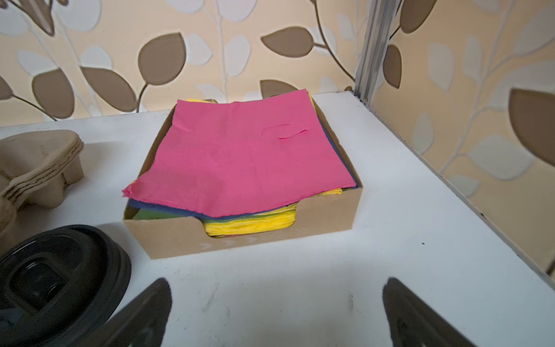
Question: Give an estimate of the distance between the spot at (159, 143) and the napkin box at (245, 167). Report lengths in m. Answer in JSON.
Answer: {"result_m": 0.110}

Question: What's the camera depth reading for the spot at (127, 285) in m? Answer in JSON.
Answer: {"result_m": 0.188}

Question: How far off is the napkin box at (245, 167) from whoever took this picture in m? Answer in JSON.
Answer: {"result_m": 0.218}

